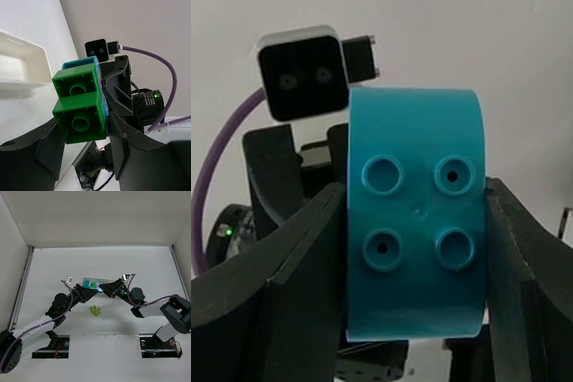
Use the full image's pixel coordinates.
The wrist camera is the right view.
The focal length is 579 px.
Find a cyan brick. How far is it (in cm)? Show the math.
Pixel: (414, 219)
Edge pixels: (416, 89), (416, 338)
Size in the image = 338 - 89 = 249 px
Real size ≈ 5.8 cm
Depth = focal length × real size / size in the image = 579 × 5.8 / 249 = 13.5 cm
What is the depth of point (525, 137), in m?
0.752
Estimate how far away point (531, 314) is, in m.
0.070
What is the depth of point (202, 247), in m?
0.320
